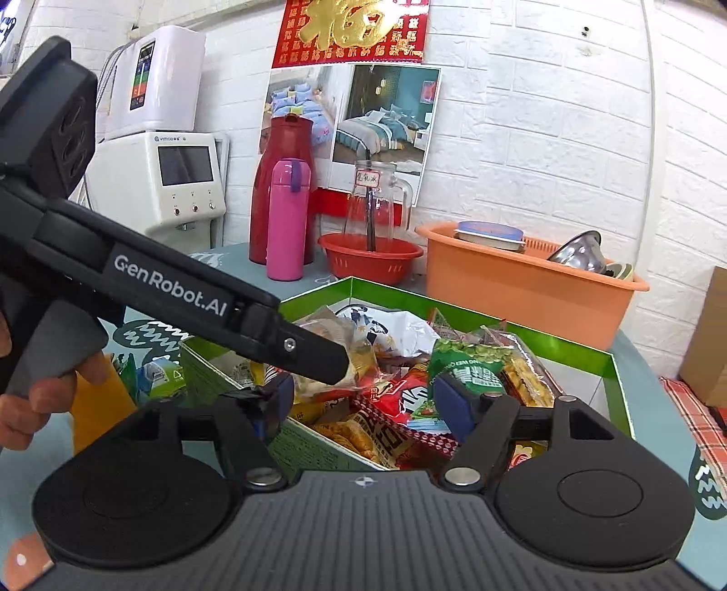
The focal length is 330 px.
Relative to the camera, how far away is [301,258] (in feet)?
1.698

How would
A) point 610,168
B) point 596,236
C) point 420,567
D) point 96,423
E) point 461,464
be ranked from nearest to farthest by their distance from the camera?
point 420,567, point 461,464, point 96,423, point 596,236, point 610,168

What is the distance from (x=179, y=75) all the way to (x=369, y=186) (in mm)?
526

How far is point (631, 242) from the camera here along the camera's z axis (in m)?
0.459

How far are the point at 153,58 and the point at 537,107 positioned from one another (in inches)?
30.47

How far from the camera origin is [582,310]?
1.034ft

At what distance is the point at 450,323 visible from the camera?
29.2 cm

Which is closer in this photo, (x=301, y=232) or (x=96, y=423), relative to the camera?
(x=96, y=423)

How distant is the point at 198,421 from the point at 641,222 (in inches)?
26.02

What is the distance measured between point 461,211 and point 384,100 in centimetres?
24.3

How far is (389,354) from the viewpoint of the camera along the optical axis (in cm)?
19.8

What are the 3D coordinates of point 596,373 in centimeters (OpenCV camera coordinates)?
(19.1, 6.3, 22.9)

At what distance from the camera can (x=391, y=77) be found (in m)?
0.518

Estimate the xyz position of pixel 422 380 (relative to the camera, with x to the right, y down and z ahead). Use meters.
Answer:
(0.030, 0.044, 0.173)

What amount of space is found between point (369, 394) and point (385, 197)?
41.6 centimetres

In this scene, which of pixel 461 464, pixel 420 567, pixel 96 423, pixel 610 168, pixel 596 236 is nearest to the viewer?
pixel 420 567

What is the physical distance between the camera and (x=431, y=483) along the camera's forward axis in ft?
0.181

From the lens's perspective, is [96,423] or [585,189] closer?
[96,423]

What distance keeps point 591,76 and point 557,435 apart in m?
0.636

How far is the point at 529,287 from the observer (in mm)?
330

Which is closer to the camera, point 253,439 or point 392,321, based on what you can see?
point 253,439

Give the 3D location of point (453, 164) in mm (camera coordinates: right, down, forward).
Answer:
(152, -229, 544)

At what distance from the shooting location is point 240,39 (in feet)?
2.002
